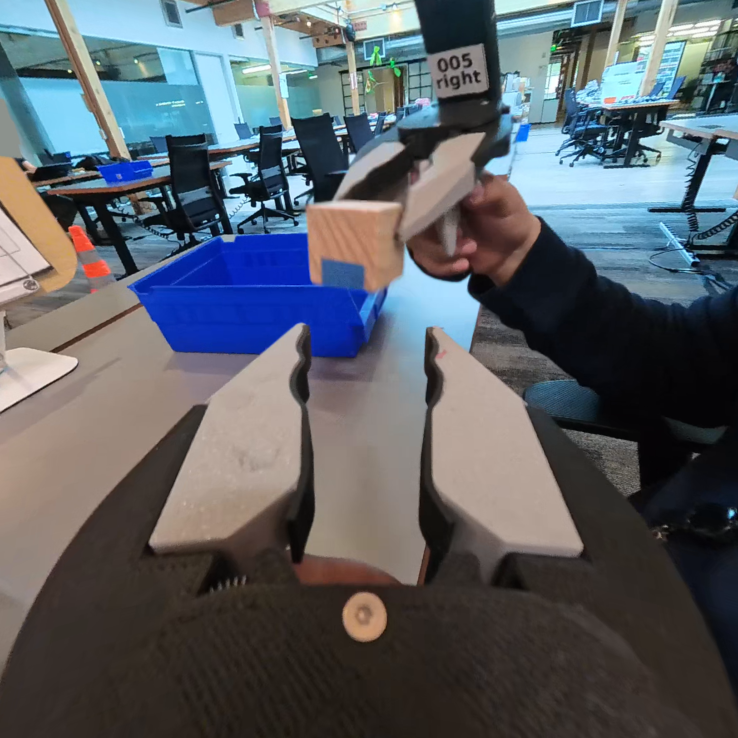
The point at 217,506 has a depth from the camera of 0.069 m.
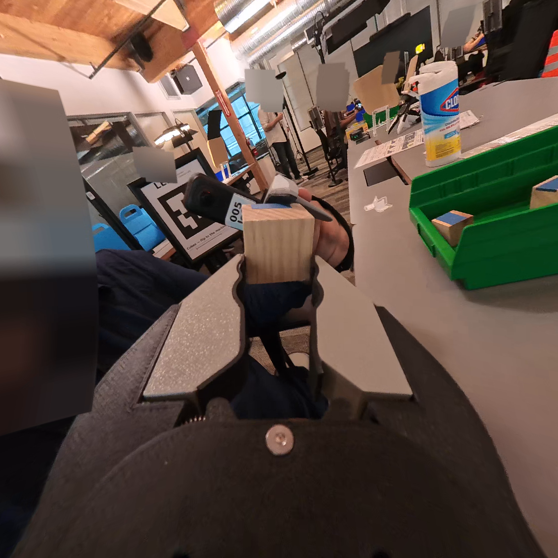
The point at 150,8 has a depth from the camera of 3.143 m.
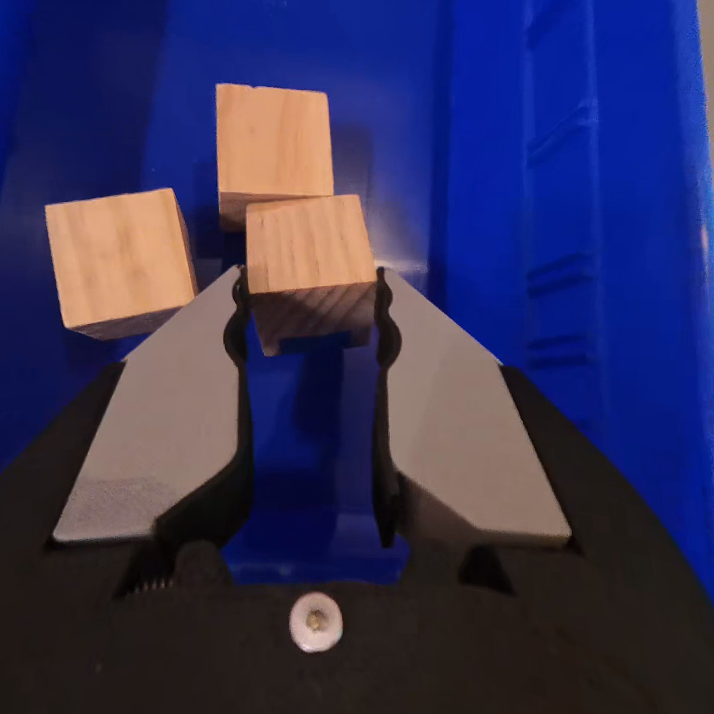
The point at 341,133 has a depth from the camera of 0.193 m.
